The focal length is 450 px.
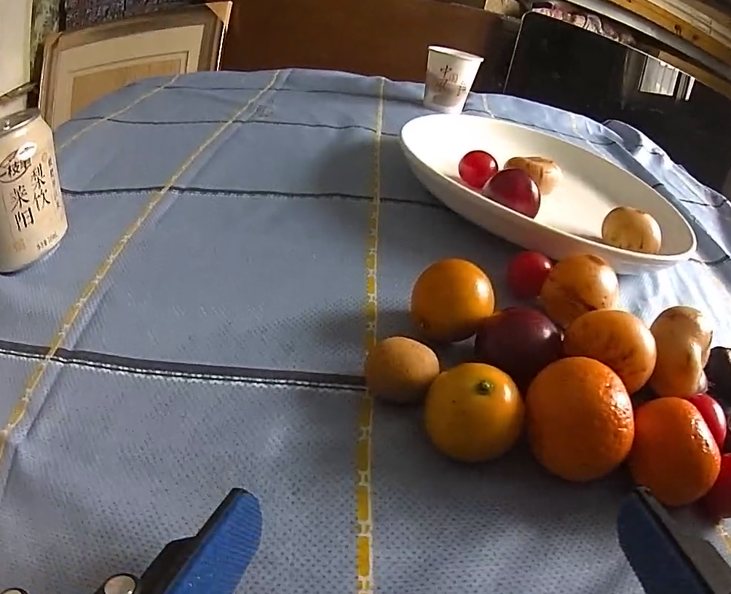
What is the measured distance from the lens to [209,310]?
211mm

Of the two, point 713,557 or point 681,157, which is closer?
point 713,557

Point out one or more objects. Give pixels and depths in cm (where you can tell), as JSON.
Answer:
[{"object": "pale drink can", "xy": [17, 193]}, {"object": "paper cup", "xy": [453, 78], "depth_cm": 51.9}, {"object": "white oval dish", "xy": [445, 178], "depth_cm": 26.7}, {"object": "tabletop", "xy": [191, 364], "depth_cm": 18.3}]

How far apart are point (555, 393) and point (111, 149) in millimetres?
416

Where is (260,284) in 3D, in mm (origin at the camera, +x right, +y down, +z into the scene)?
(-55, -7, 229)

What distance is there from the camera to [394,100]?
1.860ft

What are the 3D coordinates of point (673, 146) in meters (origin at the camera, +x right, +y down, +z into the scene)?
(1.037, -0.585, 1.244)

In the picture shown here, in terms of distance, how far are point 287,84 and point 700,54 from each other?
5.054ft

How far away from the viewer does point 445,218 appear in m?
0.303

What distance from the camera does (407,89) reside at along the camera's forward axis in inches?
24.05

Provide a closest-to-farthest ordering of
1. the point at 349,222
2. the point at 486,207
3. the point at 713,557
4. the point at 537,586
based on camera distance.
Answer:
the point at 713,557 → the point at 537,586 → the point at 486,207 → the point at 349,222

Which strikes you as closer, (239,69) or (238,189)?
(238,189)

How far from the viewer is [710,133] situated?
3.910 feet

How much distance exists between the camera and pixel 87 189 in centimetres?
30.2

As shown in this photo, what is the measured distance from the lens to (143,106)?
1.537ft

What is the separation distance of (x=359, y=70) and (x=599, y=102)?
2.455 feet

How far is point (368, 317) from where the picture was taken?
0.217m

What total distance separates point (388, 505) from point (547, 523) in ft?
0.192
